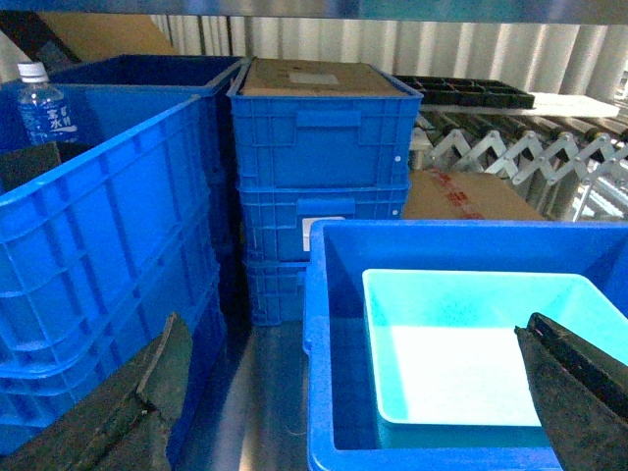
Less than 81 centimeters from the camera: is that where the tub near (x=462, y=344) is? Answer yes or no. yes
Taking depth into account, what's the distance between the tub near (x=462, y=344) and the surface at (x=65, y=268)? About 50.2 centimeters, straight-line.
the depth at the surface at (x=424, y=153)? Close to 115.7 centimeters.
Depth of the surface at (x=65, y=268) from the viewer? I'd say 33.8 centimeters.
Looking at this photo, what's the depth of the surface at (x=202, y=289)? It's about 68.1 centimeters away.
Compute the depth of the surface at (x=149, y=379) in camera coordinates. Looks like 7.7 centimeters.
